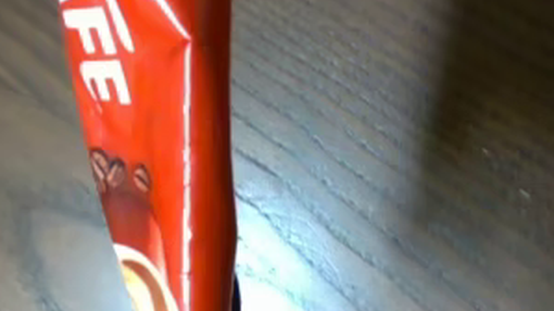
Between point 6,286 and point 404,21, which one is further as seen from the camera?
point 6,286

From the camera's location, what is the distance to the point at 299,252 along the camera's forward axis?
172mm

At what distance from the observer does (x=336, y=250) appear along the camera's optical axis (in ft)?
0.55

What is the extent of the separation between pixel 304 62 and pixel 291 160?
0.03 metres

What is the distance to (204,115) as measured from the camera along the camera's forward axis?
2.50 inches

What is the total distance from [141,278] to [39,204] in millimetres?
145

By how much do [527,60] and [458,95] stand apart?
1.7 centimetres

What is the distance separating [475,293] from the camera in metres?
0.16

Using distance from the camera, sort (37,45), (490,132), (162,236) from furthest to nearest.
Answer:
(37,45), (490,132), (162,236)

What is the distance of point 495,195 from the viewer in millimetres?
156

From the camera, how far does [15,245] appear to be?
20.4cm

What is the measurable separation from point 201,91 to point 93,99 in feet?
0.05

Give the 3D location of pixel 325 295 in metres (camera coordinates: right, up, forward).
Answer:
(0.013, -0.039, 0.171)

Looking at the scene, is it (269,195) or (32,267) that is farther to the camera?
(32,267)

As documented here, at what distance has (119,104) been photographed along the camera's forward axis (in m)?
0.07

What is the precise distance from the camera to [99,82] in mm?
69

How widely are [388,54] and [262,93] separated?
0.115ft

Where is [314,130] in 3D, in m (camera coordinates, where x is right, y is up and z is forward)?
(0.009, 0.007, 0.168)

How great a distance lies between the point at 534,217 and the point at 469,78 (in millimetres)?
37

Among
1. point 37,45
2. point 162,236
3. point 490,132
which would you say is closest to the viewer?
point 162,236

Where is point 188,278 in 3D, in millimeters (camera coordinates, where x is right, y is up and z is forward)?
(-10, -14, 67)

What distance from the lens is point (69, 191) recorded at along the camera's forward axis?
7.64 inches
